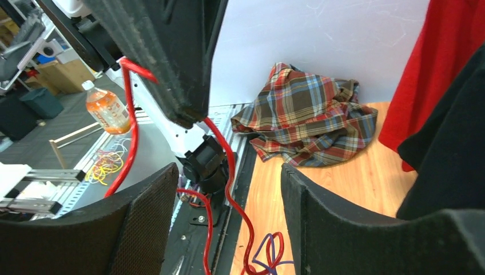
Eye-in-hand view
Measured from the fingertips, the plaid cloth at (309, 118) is 41.1 cm away.
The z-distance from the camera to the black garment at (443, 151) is 22.0 cm.
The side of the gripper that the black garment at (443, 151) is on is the right.
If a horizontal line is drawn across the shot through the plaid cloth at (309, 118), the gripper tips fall below it.
